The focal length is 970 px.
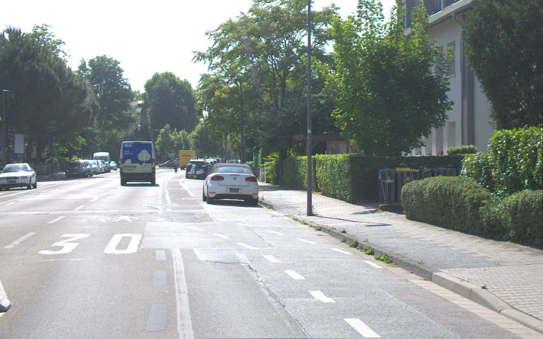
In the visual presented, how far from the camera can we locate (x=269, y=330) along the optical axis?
9086 mm

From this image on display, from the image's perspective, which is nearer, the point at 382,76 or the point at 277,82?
the point at 382,76

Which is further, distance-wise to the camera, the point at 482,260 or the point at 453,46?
the point at 453,46

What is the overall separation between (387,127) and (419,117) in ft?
3.56

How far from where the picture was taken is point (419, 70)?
99.0 ft

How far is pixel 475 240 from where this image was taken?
17621mm

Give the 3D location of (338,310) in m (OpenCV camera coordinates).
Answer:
(0.73, 1.53, 10.32)

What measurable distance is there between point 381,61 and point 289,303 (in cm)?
2038

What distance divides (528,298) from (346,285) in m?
2.43

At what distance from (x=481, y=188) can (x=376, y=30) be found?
12946 millimetres

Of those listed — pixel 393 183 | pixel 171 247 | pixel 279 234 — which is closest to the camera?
pixel 171 247

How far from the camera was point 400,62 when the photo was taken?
101 ft

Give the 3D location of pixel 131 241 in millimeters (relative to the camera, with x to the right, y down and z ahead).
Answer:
(-2650, 1449, 18583)

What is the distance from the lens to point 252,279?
13068 mm

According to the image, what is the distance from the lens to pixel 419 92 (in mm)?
30213

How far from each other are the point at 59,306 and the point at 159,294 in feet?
4.33

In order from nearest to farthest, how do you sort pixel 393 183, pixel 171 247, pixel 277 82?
pixel 171 247 → pixel 393 183 → pixel 277 82

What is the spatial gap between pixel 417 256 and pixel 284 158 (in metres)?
35.6

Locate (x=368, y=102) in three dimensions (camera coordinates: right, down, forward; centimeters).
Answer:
(308, -197, 3028)

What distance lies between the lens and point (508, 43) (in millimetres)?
22666

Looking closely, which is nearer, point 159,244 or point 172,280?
point 172,280

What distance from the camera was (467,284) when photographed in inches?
471

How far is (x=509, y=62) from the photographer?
22217 mm
